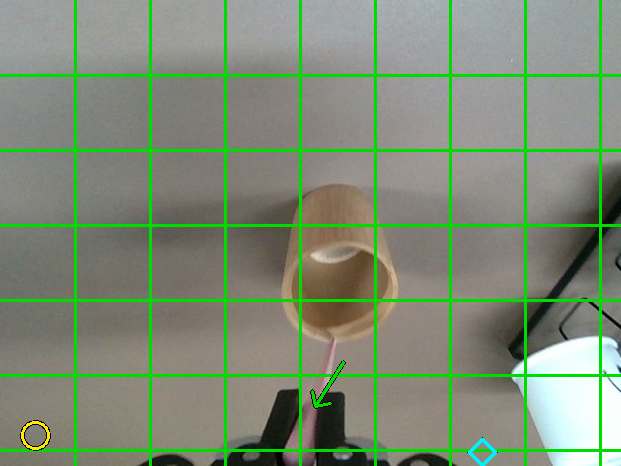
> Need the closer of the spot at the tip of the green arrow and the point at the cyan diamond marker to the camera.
The spot at the tip of the green arrow
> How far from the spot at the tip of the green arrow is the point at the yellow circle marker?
55.7 cm
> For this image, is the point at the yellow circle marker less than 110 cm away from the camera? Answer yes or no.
Yes
